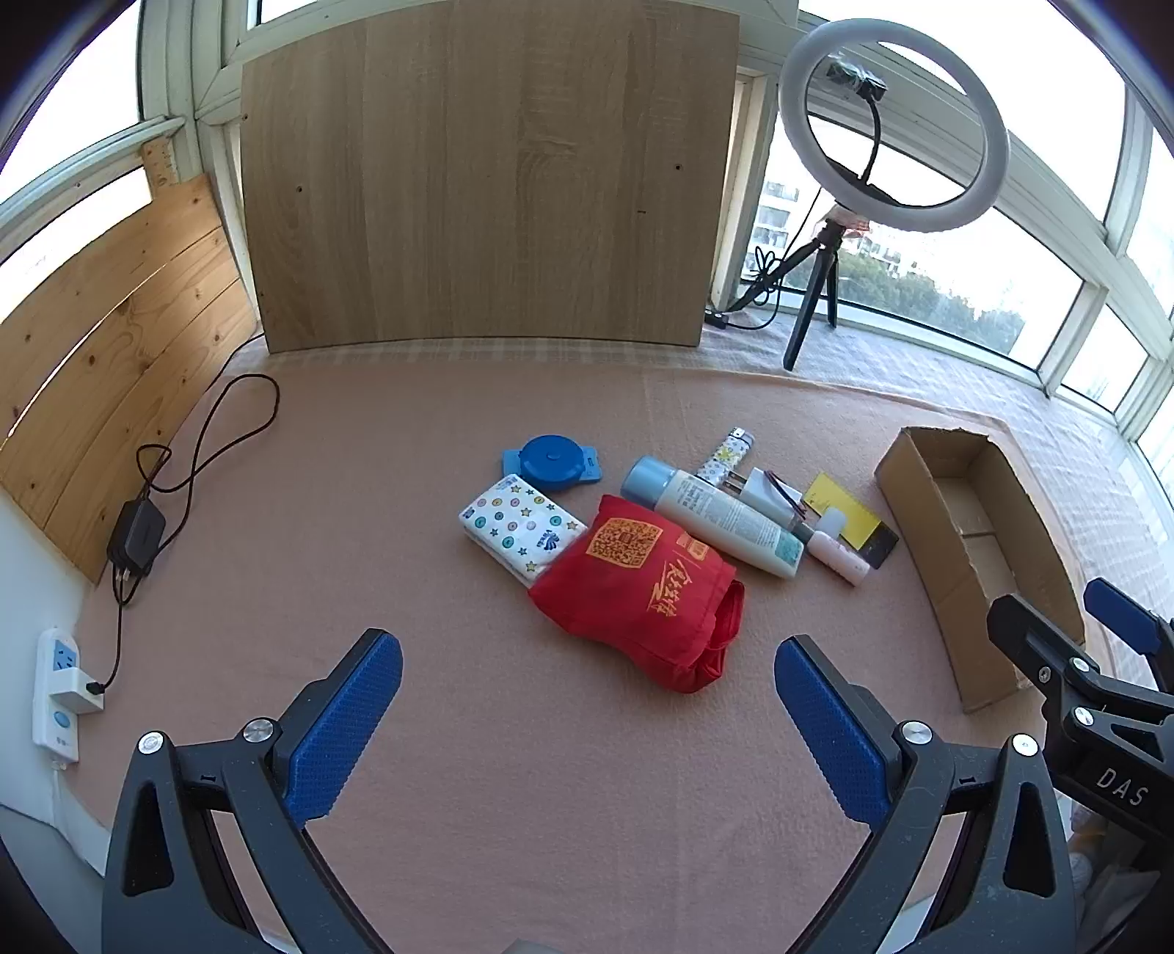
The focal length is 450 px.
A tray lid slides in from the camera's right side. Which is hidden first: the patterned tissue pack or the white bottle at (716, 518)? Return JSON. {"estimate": "the white bottle"}
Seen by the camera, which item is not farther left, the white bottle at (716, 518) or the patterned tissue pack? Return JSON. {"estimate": "the white bottle"}
